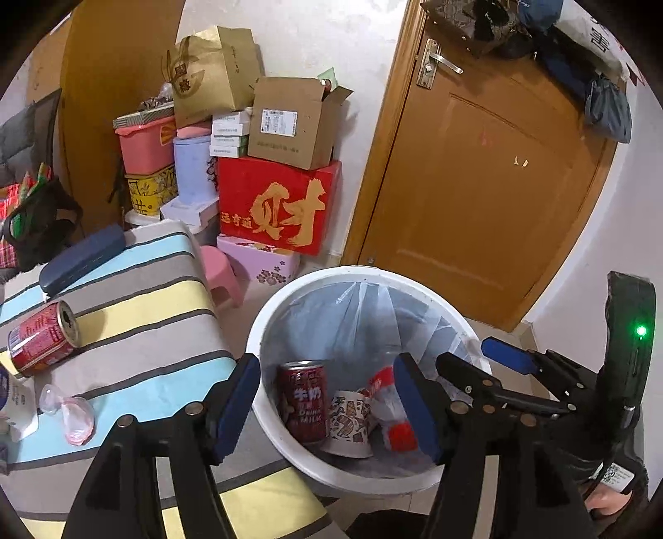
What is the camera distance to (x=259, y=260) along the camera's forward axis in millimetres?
896

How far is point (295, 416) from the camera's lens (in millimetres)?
226

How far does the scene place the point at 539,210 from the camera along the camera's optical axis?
64.3 cm

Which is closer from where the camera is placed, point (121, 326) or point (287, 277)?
point (121, 326)

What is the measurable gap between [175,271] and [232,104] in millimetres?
586

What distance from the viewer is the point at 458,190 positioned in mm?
713

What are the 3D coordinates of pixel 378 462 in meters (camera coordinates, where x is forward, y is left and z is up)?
(0.221, -0.052, -0.180)

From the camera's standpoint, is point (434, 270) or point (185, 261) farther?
point (434, 270)

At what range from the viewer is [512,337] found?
1.00 metres

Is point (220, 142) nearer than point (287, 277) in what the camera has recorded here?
Yes

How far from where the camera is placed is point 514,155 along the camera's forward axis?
567 mm

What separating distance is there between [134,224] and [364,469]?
1.07 metres

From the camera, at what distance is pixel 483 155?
0.61 m

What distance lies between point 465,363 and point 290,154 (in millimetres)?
684

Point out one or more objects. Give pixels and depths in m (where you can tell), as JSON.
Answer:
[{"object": "white bin", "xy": [265, 327], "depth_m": 0.213}, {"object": "printed paper cup", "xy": [350, 422], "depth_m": 0.255}, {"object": "crumpled pink plastic wrap", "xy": [70, 414]}, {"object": "red cap", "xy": [401, 437], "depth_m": 0.195}, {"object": "pink stool", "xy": [221, 273], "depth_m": 0.742}, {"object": "dark blue case", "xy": [83, 257]}]

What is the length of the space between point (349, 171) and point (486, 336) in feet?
2.97

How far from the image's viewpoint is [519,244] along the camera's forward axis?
748 mm

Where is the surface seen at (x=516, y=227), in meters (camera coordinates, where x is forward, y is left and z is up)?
(0.717, -0.674, 0.227)
